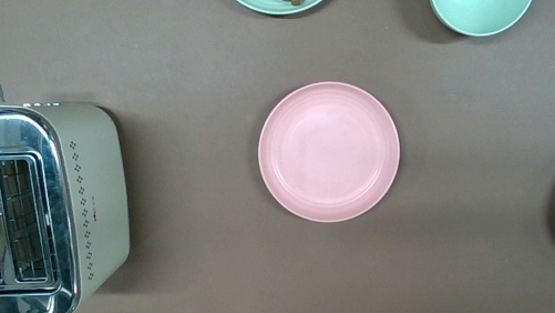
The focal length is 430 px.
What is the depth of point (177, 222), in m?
0.65
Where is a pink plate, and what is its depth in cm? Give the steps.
Location: (328, 151)
Edge pixels: (258, 152), (400, 152)
Size in pixels = 400 - 258 = 142 px
True size ≈ 20.2 cm
Depth = focal length * true size / size in pixels = 430 * 20.2 / 142 = 61.2 cm
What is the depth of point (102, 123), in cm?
57.9
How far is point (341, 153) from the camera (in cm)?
62.9
